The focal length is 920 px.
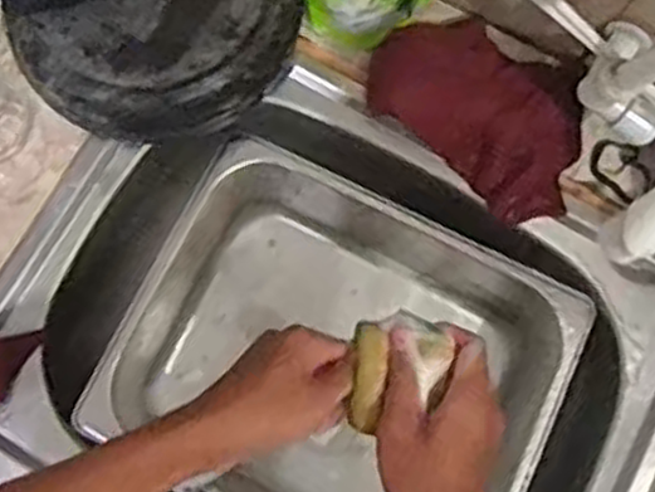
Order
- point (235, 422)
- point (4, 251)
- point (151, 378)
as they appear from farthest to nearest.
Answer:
point (151, 378), point (4, 251), point (235, 422)

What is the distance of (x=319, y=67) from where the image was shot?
0.752 metres

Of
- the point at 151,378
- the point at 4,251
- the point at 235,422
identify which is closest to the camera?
the point at 235,422

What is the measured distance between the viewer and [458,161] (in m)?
0.738

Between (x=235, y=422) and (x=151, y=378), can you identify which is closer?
(x=235, y=422)

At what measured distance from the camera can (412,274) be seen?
2.693ft

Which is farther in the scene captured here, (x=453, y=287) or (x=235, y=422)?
(x=453, y=287)

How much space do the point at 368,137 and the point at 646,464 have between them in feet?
1.048

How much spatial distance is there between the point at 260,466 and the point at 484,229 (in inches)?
10.71

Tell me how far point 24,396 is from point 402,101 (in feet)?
1.220

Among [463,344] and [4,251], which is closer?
[463,344]

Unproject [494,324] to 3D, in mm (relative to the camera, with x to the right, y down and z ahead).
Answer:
(141, 64, 800)

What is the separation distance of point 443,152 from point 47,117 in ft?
1.045

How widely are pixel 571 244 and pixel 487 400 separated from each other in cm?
20.4

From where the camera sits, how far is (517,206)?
2.414 feet

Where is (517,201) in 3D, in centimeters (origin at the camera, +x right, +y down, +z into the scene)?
(14.9, -3.6, 73.5)

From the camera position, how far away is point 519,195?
734 mm

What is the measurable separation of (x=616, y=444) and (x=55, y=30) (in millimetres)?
518

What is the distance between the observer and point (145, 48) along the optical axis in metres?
0.668

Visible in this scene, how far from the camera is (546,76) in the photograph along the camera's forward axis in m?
0.719

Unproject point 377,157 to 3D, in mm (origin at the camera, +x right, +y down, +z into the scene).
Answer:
(40, -72, 740)

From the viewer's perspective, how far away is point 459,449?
1.843 ft

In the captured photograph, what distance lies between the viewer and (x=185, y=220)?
74.1 centimetres
